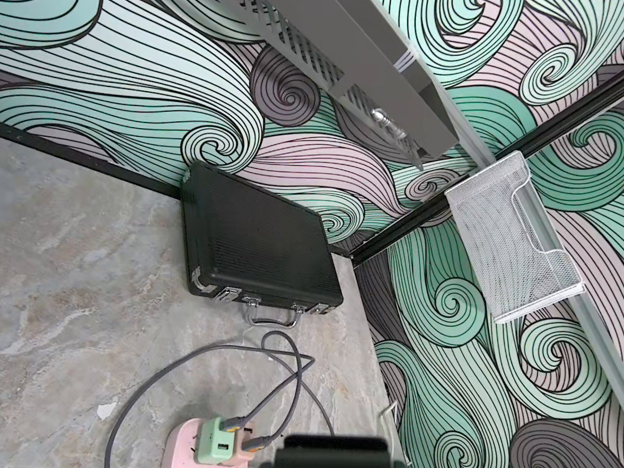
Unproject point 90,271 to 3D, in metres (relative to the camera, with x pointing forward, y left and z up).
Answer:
(0.455, 0.271, -0.046)

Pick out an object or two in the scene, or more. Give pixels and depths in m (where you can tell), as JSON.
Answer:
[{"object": "black case", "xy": [255, 240], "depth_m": 0.596}, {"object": "green adapter", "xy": [219, 438], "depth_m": 0.378}, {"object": "grey cable", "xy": [109, 458]}]

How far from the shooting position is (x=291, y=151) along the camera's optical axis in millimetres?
655

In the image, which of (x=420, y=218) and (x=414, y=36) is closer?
(x=414, y=36)

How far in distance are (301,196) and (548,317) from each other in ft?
1.734

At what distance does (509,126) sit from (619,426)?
20.90 inches

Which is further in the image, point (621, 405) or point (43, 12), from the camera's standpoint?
point (621, 405)

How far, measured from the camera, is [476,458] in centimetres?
65.5

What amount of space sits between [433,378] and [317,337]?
0.967ft

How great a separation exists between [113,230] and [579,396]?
30.98 inches

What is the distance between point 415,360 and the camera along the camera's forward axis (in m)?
0.794

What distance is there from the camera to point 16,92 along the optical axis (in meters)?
0.475

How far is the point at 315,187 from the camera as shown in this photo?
746 mm

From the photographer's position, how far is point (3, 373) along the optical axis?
1.145 feet

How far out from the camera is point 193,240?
54.4 centimetres

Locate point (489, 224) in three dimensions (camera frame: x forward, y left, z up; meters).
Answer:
(0.677, -0.345, 0.014)

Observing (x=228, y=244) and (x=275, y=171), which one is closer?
(x=228, y=244)

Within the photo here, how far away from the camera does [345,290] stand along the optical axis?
82.8 cm
